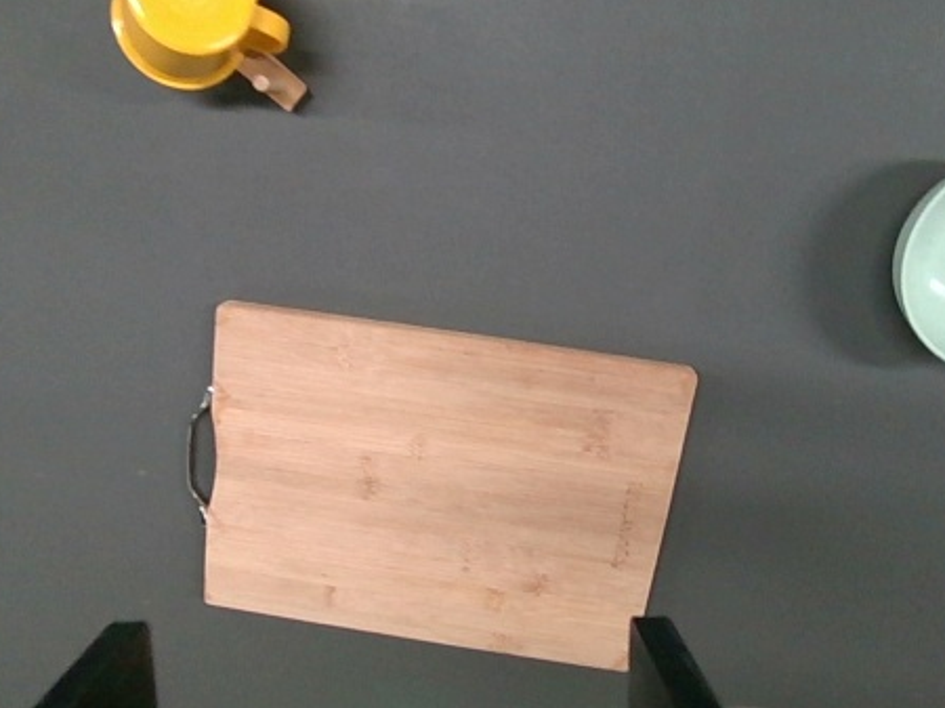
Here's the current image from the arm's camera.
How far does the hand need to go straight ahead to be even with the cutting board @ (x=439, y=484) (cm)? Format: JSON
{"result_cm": 41.1}

